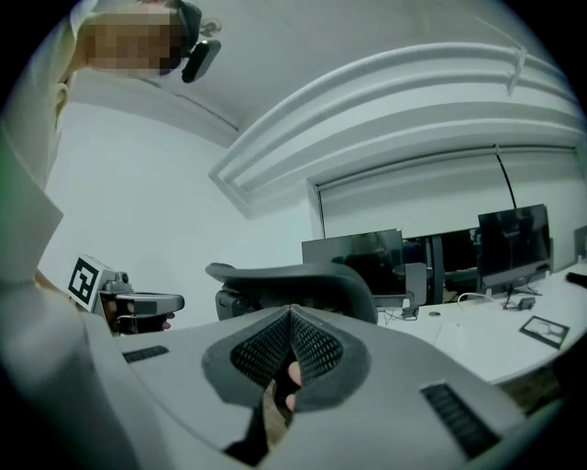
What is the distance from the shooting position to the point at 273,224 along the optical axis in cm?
140.7

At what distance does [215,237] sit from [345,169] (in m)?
1.36

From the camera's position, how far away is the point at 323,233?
1.27m

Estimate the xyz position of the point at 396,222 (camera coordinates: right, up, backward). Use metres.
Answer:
(0.801, 0.097, -0.938)

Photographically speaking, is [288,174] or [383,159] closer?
[383,159]

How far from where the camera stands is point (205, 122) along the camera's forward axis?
1.35 meters

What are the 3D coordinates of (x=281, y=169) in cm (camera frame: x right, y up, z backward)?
(-13.1, 66.5, -132.2)

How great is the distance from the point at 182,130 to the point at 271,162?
3.577 ft

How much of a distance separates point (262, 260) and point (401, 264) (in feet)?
4.02

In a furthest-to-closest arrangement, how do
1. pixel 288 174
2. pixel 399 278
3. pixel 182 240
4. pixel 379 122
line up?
pixel 288 174, pixel 182 240, pixel 379 122, pixel 399 278

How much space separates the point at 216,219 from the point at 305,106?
1.48 meters

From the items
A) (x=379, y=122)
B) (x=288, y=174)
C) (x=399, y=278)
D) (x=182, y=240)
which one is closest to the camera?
(x=399, y=278)

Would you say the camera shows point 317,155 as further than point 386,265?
Yes

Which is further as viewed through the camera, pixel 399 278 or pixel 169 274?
pixel 169 274

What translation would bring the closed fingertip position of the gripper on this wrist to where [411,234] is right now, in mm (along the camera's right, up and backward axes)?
(895, 57, -761)

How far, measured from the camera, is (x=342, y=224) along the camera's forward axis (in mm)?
1196

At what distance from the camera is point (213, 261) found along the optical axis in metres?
1.21

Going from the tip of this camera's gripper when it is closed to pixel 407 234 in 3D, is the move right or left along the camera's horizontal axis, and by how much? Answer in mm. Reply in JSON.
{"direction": "right", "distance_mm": 873}

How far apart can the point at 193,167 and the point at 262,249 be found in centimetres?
113.4

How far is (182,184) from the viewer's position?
1.07 m

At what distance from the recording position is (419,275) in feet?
2.10

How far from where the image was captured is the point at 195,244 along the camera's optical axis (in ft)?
3.63

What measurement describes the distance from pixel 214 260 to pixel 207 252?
94mm

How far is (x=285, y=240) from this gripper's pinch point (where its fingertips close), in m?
1.20

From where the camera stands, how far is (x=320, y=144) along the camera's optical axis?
1.03 metres

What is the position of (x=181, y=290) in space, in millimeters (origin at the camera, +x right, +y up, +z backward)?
(-948, -466, -930)

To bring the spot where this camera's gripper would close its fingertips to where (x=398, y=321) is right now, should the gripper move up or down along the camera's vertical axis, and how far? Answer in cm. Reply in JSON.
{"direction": "down", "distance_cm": 38.3}
